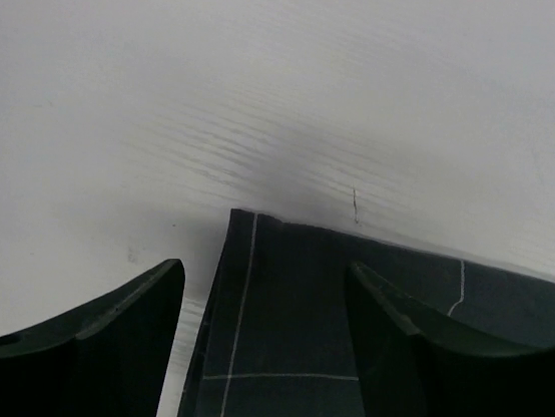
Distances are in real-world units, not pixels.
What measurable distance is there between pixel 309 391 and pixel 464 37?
171 millimetres

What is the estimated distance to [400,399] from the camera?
0.083m

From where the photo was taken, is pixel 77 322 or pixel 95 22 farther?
pixel 95 22

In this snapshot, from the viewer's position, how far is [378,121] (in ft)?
0.574

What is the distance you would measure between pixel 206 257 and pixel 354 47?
0.376 feet

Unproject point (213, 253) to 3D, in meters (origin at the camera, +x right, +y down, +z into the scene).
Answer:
(-0.029, 0.021, 0.179)

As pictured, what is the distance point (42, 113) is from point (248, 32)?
0.099 m

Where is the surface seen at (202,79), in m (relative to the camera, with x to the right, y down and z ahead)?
(-0.033, -0.057, 0.176)

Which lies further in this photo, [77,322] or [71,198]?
[71,198]

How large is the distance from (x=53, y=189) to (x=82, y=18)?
0.252 feet

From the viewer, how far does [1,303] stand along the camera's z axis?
18.2cm

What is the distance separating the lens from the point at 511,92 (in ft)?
0.563

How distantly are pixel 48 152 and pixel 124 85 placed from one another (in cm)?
4.6

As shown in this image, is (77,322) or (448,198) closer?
(77,322)

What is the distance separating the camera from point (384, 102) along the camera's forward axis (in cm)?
17.5

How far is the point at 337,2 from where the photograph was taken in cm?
17.3

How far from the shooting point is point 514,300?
17.7cm

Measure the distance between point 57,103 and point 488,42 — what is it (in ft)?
0.634

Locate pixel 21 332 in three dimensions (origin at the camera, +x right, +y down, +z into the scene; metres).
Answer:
(-0.054, 0.026, 0.080)

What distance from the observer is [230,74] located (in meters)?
0.176

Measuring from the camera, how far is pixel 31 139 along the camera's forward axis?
0.580 feet
